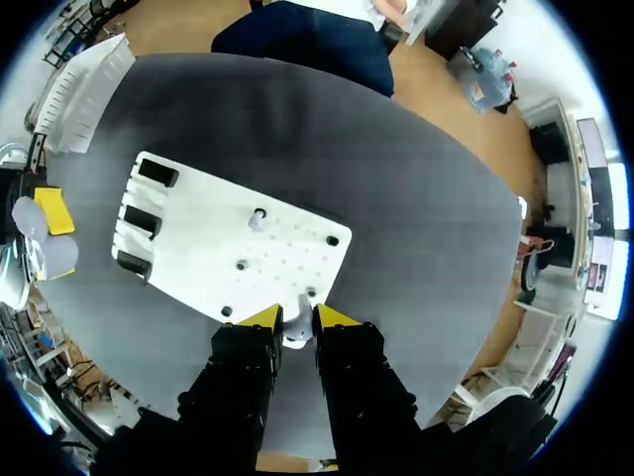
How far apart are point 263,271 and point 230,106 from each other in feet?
0.680

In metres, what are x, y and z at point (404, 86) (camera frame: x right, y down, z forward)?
(0.652, -0.949, 1.023)

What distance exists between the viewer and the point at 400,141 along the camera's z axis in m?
0.236

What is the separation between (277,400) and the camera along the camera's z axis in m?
0.235

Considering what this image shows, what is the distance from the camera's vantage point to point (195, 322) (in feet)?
0.733

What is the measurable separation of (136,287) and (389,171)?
0.374 meters

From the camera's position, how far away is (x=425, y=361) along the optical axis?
25.1 centimetres

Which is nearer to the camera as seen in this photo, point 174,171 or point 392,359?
point 174,171

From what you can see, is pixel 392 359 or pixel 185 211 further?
pixel 392 359

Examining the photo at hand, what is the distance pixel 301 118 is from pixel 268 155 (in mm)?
61

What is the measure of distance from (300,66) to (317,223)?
220 millimetres

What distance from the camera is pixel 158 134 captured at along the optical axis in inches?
8.39

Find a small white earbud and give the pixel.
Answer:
(294, 332)

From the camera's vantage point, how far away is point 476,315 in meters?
0.257

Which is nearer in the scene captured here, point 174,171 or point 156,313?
point 174,171

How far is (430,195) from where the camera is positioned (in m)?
0.241

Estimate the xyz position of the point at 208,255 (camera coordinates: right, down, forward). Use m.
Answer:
(-0.109, 0.027, 0.218)

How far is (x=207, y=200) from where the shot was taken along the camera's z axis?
21.6 cm
